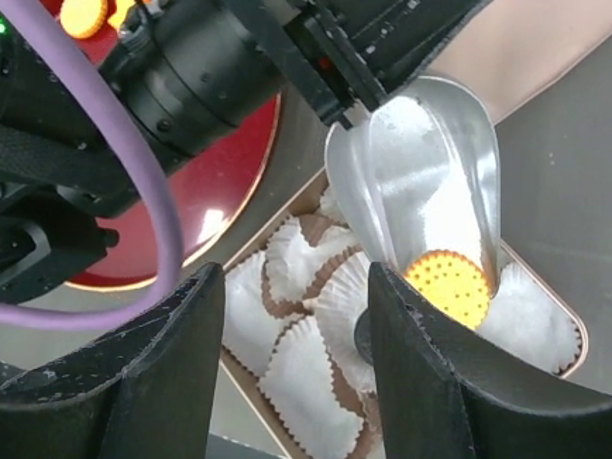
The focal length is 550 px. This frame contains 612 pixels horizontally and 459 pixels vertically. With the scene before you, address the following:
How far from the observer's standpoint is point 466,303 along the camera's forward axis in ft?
0.953

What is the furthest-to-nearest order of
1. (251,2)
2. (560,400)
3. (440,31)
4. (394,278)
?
1. (440,31)
2. (251,2)
3. (394,278)
4. (560,400)

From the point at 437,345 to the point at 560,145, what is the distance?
31.3cm

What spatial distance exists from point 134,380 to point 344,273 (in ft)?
1.014

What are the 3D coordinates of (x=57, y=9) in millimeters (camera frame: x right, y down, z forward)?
(-232, -206, 502)

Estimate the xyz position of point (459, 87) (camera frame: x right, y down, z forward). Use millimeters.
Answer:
(69, -64, 245)

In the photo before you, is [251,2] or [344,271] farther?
[344,271]

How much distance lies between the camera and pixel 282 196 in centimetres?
42.1

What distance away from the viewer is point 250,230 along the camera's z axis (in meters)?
0.428

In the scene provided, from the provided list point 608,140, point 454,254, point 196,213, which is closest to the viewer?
point 454,254

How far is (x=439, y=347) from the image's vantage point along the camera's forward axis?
9.0cm

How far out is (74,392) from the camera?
68 mm

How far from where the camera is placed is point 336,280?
0.381m

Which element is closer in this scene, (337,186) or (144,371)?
(144,371)

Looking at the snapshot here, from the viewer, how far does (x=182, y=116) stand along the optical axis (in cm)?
21.5

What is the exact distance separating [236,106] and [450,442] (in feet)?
0.573

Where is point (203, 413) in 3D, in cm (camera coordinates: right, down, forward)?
(-2.1, 3.8, 11.7)

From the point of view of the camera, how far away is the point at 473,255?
28.9cm

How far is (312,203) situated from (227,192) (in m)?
0.077

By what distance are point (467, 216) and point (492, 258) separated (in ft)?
0.092

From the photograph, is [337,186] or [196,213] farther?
[196,213]

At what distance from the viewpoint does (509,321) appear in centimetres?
34.2

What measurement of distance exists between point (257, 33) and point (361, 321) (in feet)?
0.769
